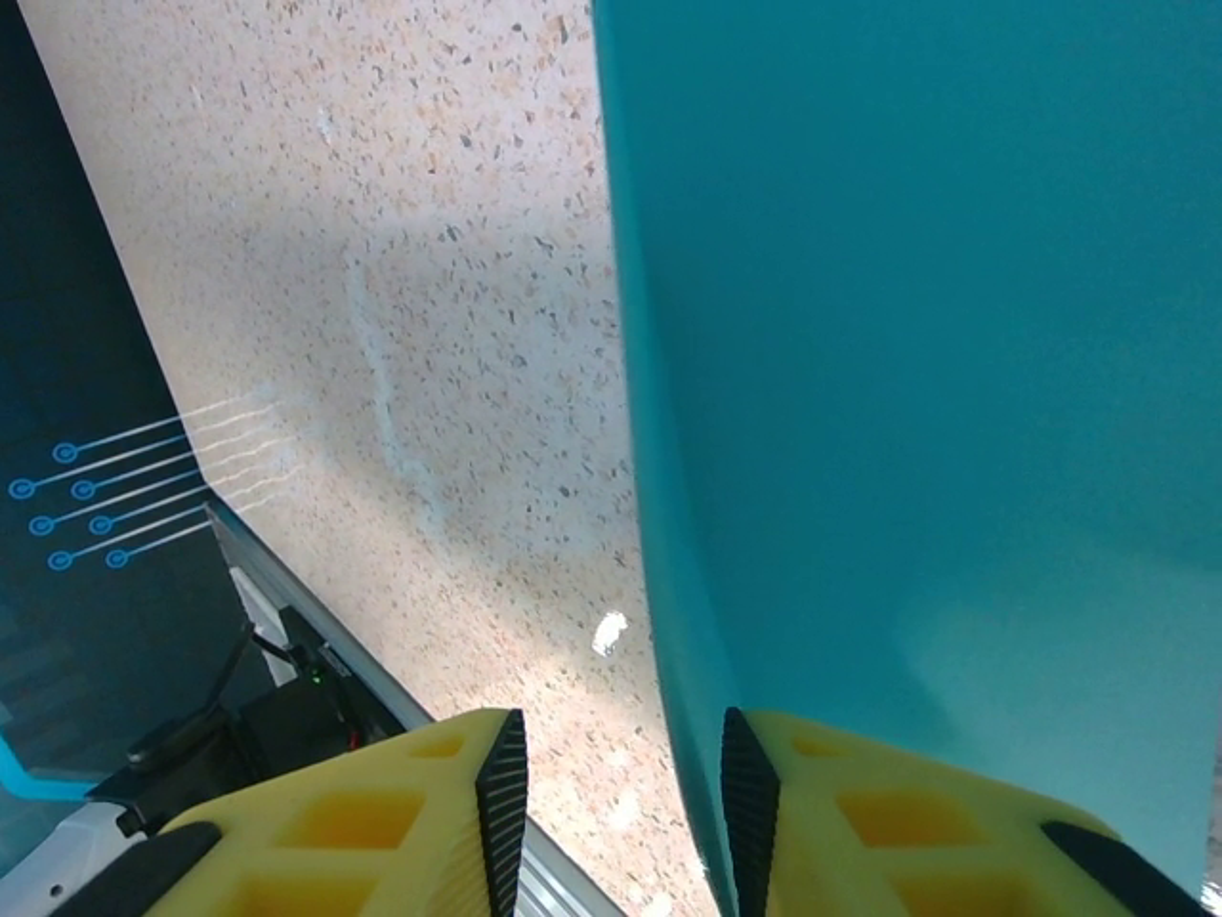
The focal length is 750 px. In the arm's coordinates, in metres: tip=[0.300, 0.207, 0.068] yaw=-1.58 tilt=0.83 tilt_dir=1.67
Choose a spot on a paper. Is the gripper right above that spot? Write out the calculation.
Paper: at (917, 344)
Where the gripper would land: (885, 540)
Error right in the picture ~ -0.001 m
Error up in the picture ~ 0.035 m
Picture right, in the arm's axes = (cos(yaw), sin(yaw)) = (cos(-1.58), sin(-1.58)) = (-0.009, -1.000)
Picture up, in the arm's axes = (-sin(yaw), cos(yaw)) = (1.000, -0.009)
Move = error right * picture right + error up * picture up = -0.001 * (-0.009, -1.000) + 0.035 * (1.000, -0.009) = (0.035, 0.001) m
Goal = tip + move = (0.300, 0.207) + (0.035, 0.001) = (0.335, 0.208) m
Distance to move = sqrt(0.035**2 + 0.001**2) = 0.035 m
Lined up (within 0.02 m)? 0.035 >= 0.02, so no
